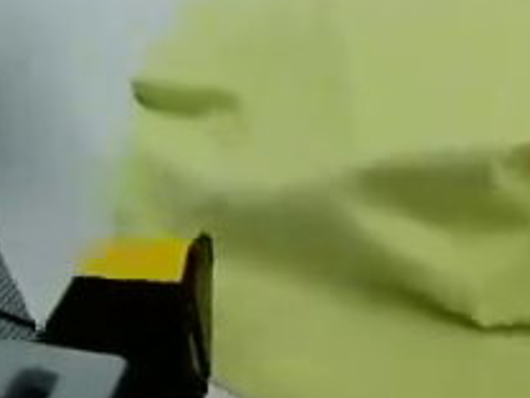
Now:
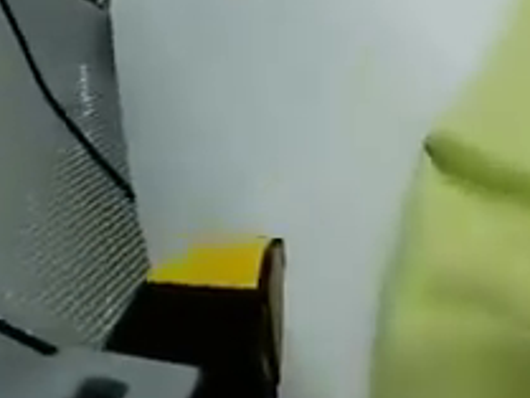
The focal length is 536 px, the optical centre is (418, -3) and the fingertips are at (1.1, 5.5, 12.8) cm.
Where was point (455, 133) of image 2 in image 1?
[146, 77]
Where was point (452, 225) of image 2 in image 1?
[153, 139]
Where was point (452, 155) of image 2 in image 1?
[146, 92]
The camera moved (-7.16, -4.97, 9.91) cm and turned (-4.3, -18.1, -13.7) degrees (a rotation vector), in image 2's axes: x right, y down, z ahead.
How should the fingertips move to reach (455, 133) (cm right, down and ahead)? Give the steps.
In image 1: (146, 77)
Lens distortion: noticeable, but triangulation still works here
With the camera's turn undone = (146, 77) rotated by (4.3, 18.1, 13.7) degrees = (329, -10)
Parallax in y = -10 - 133 = -143 px
Pixels from centre = -10 - (-3) = -7 px
Depth = (focal length · move down - pixels from centre · move ahead) / parallax = (536 · (-4.97) - (-7) · 9.91) / (-143) = (-2663.92 - (-69.37)) / (-143) = -2594.55 / (-143) = 18.1 cm
Right of the camera = (x - centre x) · depth / focal length = (455 - 418) · 18.1 / 536 = 1.2 cm
Down from the camera = (y - centre y) · depth / focal length = (133 - (-3)) · 18.1 / 536 = 4.6 cm
From the fingertips = (right, down, depth) - fingertips = (1.2, 4.6, 18.1) - (1.1, 5.5, 12.8) = (0.1, -0.9, 5.3) cm
Between the fingers? no
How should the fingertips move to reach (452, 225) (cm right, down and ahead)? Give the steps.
In image 1: (153, 139)
Lens distortion: noticeable, but triangulation still works here
With the camera's turn undone = (153, 139) rotated by (4.3, 18.1, 13.7) degrees = (323, 45)
Parallax in y = 45 - 225 = -180 px
Pixels from centre = 45 - (-3) = 48 px
Depth = (focal length · move down - pixels from centre · move ahead) / parallax = (536 · (-4.97) - 48 · 9.91) / (-180) = (-2663.92 - 475.68) / (-180) = -3139.6 / (-180) = 17.4 cm
Right of the camera ≈ 1.2 cm
Down from the camera ≈ 7.9 cm
From the fingertips = (right, down, depth) - fingertips = (1.2, 7.9, 17.4) - (1.1, 5.5, 12.8) = (0.1, 2.4, 4.6) cm
Between the fingers? no
